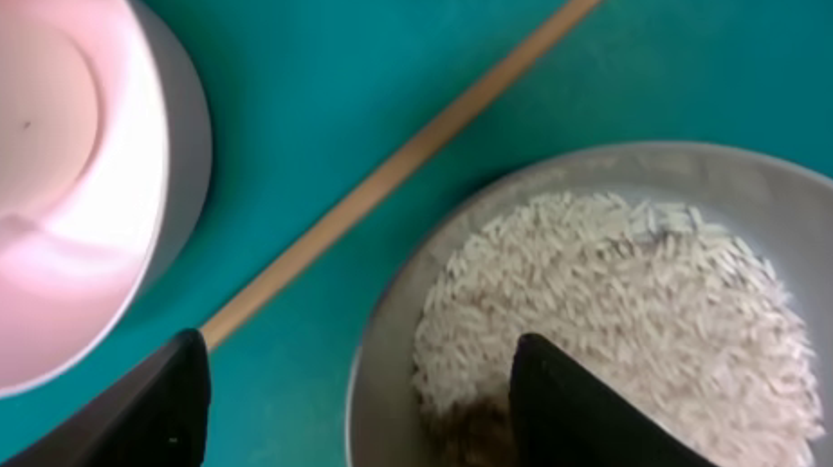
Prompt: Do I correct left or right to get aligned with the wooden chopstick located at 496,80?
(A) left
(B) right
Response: B

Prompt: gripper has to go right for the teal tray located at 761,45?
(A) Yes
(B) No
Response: A

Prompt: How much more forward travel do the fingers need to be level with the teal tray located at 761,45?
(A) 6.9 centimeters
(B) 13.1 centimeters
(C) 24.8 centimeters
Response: A

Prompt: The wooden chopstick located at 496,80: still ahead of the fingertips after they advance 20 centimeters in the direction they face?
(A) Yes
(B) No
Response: B

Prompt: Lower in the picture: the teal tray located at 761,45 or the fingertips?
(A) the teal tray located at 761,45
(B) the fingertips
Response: B

